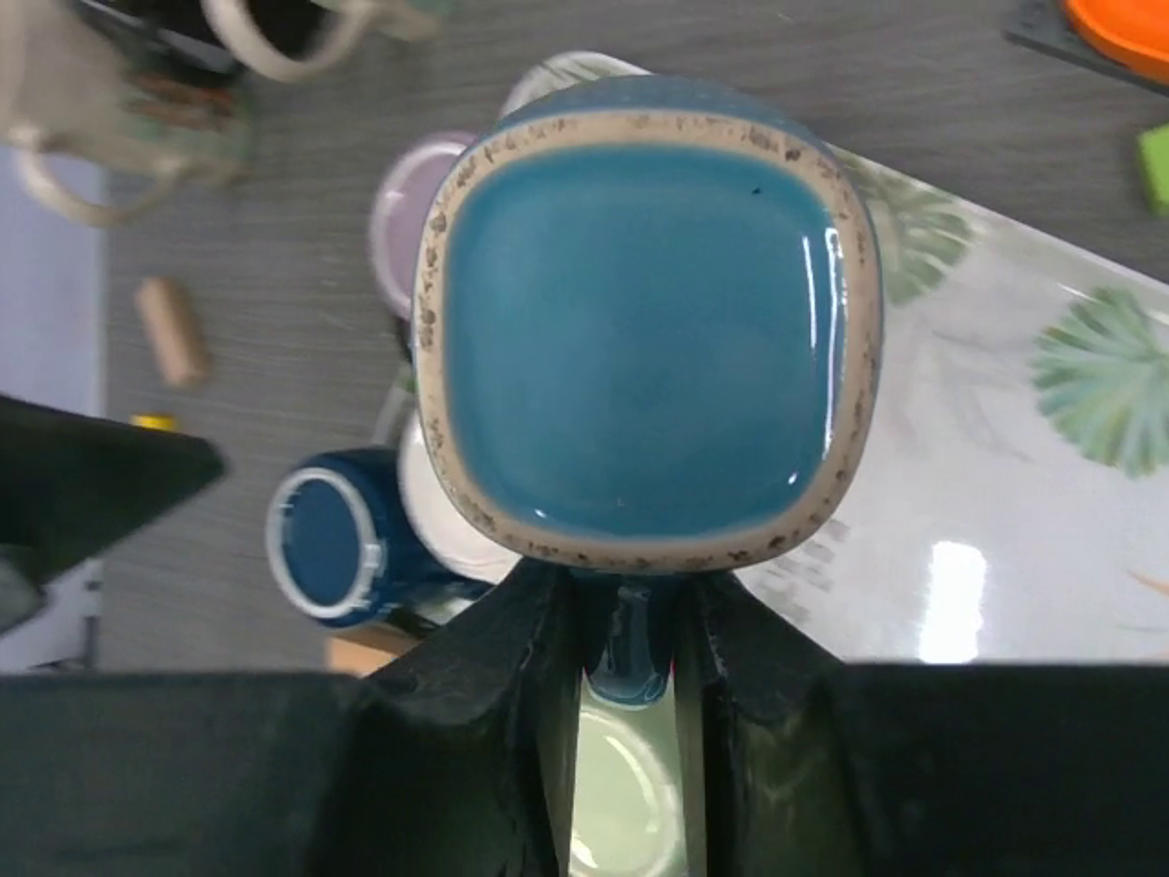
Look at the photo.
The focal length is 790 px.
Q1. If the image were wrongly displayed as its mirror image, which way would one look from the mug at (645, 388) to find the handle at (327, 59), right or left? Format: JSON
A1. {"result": "right"}

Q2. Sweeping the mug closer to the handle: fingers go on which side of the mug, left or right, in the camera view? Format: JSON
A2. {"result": "right"}

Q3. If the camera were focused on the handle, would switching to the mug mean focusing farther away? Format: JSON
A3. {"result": "no"}

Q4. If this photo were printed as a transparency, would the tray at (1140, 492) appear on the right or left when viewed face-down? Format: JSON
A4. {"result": "left"}

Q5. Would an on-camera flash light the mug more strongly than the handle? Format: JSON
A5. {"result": "yes"}

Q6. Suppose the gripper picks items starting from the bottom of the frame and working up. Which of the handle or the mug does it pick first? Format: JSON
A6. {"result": "the mug"}

